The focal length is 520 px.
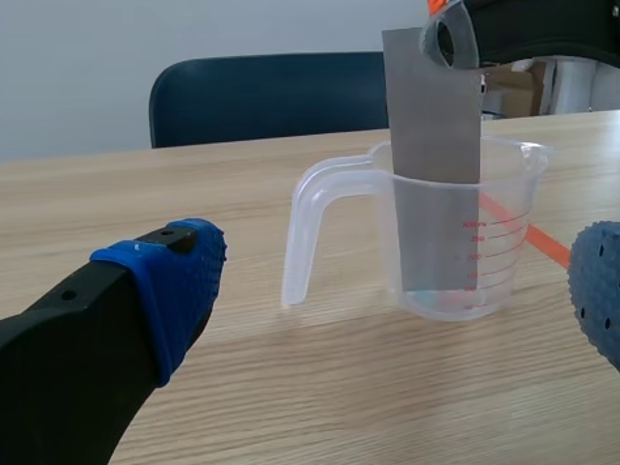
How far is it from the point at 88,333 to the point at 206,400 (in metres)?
0.160

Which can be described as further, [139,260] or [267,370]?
[267,370]

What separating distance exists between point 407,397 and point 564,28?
0.161 meters

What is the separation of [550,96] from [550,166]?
7.396 ft

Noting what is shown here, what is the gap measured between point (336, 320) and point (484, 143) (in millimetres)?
135

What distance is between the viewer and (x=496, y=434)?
206 millimetres

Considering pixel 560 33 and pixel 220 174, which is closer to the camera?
pixel 560 33

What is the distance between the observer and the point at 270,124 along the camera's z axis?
768mm

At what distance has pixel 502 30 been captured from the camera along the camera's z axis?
6.51 inches

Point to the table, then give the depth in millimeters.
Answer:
(318, 452), 204 millimeters

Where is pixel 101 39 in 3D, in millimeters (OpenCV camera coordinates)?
(-469, -435, 1207)

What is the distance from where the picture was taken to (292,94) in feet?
2.549

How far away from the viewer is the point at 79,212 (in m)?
0.443

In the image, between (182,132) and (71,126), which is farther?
(71,126)

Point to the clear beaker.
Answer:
(450, 243)

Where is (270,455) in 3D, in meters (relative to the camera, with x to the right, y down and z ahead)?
(-0.016, 0.090, 0.204)

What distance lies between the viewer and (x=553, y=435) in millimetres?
204

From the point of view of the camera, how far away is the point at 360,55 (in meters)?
0.803

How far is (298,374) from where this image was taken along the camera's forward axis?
9.76 inches
